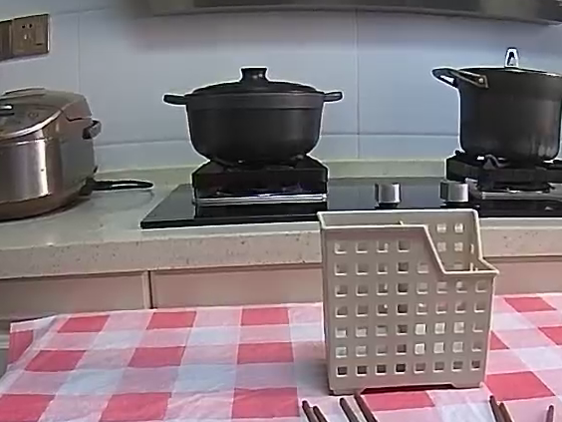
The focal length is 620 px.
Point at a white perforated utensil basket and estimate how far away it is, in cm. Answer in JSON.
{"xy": [410, 285], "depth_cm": 50.2}
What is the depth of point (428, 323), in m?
0.513
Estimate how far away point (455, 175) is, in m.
1.099
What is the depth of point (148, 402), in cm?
52.0
